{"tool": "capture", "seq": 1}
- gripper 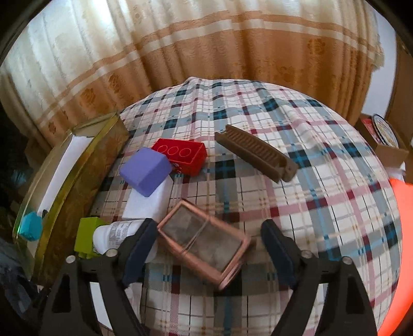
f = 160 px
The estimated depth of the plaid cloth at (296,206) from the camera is 12.0 centimetres.
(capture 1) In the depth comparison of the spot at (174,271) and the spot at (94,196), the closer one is the spot at (174,271).
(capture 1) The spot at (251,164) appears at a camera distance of 15.9 centimetres.
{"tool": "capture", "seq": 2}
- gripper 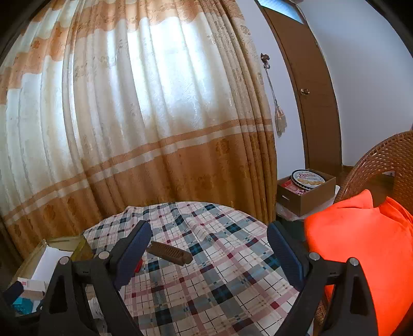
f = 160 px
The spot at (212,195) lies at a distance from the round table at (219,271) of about 59.4 centimetres.
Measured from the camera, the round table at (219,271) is 19.6 centimetres away.
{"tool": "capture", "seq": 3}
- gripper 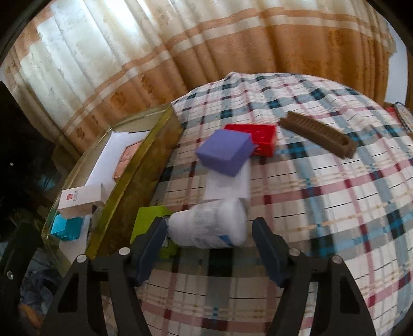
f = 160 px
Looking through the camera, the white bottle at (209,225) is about 9.9 centimetres away.
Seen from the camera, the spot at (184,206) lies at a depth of 16.3 centimetres.
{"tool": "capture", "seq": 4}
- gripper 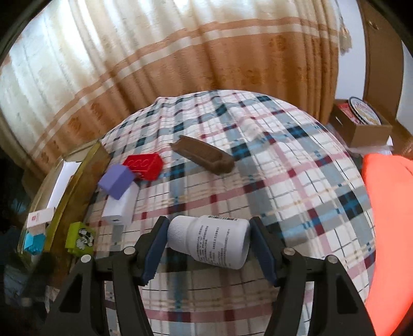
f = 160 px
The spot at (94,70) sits 39.5 centimetres from the camera.
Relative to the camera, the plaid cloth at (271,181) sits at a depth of 14.3 centimetres.
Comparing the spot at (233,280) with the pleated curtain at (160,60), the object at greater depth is the pleated curtain at (160,60).
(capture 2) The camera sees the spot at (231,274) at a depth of 18.3 centimetres.
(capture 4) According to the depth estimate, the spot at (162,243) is 9.5 centimetres from the camera.
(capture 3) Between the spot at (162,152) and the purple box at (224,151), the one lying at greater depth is the spot at (162,152).
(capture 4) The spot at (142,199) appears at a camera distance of 18.4 centimetres.
